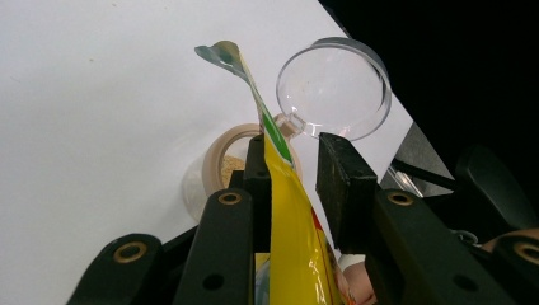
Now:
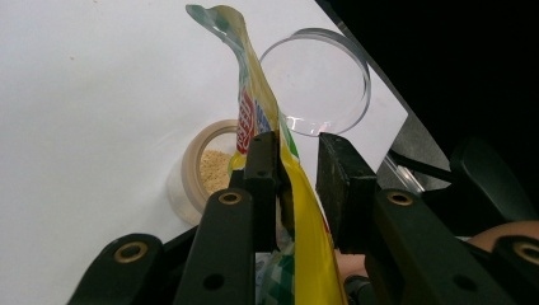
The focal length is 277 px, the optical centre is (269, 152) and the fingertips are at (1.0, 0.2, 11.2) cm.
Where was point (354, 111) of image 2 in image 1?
[373, 117]
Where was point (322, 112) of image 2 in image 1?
[342, 118]
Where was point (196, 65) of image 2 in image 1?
[211, 69]
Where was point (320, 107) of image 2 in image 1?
[340, 113]
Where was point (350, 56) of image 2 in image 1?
[371, 64]
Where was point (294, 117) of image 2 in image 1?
[313, 123]
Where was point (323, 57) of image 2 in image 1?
[344, 65]
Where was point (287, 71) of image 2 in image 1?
[309, 79]
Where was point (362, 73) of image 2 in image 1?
[382, 79]
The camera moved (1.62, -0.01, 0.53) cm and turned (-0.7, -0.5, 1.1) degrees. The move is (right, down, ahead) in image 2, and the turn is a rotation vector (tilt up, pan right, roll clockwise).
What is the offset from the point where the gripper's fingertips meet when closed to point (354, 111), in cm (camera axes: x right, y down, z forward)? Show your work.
In image 1: (373, 117)
Lens distortion: small
Corrected for the turn = (373, 117) rotated by (0.7, 0.5, -1.1) degrees = (375, 111)
Shift in x = 375 - 354 = 21 px
Pixels from centre = 375 - 269 = 106 px
Depth = (focal length * move right - pixels from centre * move ahead) / shift = (277 * 1.62 - 106 * 0.53) / 21 = (448.74 - 56.18) / 21 = 392.56 / 21 = 18.7 cm
Right of the camera = (x - centre x) * depth / focal length = (354 - 269) * 18.7 / 277 = 5.7 cm
Down from the camera = (y - centre y) * depth / focal length = (111 - 152) * 18.7 / 277 = -2.8 cm
From the fingertips = (right, down, depth) - fingertips = (5.7, -2.8, 18.7) - (1.0, 0.2, 11.2) = (4.7, -3.0, 7.5) cm
Is that point where the fingertips would close? no
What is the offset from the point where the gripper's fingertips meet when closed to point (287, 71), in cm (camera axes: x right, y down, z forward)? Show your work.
In image 1: (309, 79)
Lens distortion: small
Corrected for the turn = (309, 79) rotated by (0.7, 0.5, -1.1) degrees = (310, 74)
Shift in x = 310 - 287 = 23 px
Pixels from centre = 310 - 269 = 41 px
Depth = (focal length * move right - pixels from centre * move ahead) / shift = (277 * 1.62 - 41 * 0.53) / 23 = (448.74 - 21.73) / 23 = 427.01 / 23 = 18.6 cm
Right of the camera = (x - centre x) * depth / focal length = (287 - 269) * 18.6 / 277 = 1.2 cm
Down from the camera = (y - centre y) * depth / focal length = (71 - 152) * 18.6 / 277 = -5.4 cm
From the fingertips = (right, down, depth) - fingertips = (1.2, -5.4, 18.6) - (1.0, 0.2, 11.2) = (0.2, -5.6, 7.4) cm
Is that point where the fingertips would close? no
